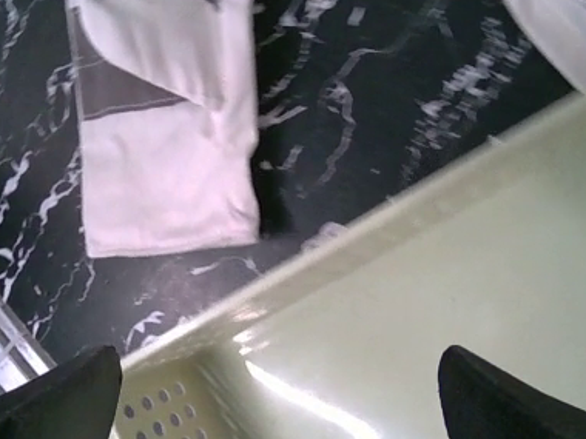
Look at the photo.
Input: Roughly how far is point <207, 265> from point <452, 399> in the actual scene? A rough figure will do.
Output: about 25 centimeters
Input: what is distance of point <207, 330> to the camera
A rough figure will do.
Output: about 30 centimeters
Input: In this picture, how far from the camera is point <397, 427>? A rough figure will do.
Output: about 32 centimeters
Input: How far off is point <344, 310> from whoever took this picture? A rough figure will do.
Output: about 34 centimeters
